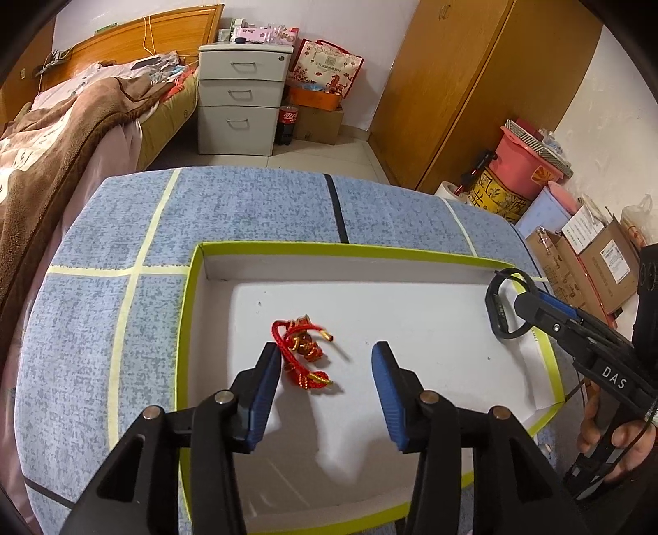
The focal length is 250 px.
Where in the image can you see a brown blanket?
(62, 136)

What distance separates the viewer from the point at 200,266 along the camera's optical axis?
0.13 m

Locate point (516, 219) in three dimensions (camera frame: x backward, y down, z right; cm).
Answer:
(-87.3, -29.0, 86.0)

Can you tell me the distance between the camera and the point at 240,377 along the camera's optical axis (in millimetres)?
90

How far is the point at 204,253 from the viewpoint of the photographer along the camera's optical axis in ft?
0.44

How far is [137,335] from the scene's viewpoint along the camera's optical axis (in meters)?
0.12

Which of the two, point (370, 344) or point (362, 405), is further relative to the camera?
point (370, 344)

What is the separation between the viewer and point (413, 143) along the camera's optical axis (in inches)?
38.75

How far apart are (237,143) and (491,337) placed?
4.155ft

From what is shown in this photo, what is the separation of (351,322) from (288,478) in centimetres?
10.3

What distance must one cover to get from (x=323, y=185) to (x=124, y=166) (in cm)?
52.9

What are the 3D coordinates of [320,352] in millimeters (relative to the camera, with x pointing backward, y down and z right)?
(-143, 40, -2)

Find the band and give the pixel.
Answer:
(500, 305)

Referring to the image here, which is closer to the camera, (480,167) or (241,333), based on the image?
(241,333)

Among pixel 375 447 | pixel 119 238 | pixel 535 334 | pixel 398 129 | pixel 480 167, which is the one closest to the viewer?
pixel 375 447

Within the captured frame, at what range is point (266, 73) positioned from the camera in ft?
2.50

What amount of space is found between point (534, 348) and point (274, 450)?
0.24 meters

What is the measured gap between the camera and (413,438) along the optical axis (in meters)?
0.06

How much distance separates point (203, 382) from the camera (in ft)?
0.38

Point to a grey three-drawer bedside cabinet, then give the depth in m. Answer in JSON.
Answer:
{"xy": [243, 99], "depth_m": 0.853}

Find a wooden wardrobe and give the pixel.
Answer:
(473, 82)
